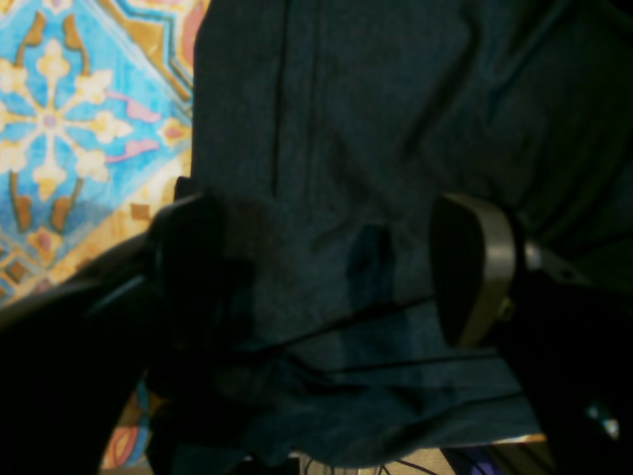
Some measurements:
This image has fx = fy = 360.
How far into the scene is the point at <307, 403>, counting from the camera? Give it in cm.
The depth is 15.8 centimetres.

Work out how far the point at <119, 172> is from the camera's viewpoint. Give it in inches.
It's about 6.4 inches away.

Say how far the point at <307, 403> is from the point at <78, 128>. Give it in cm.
roughly 15.5 centimetres

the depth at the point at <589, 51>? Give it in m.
Close to 0.177 metres.

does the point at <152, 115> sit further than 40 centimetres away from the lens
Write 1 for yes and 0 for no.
0

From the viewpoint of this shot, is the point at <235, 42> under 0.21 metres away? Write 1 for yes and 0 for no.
1

